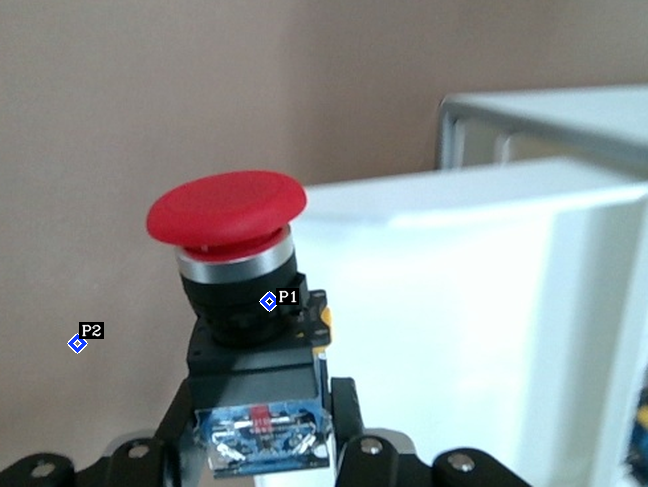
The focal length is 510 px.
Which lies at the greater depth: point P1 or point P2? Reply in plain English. I think point P2.
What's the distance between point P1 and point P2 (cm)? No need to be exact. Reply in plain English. About 34 cm apart.
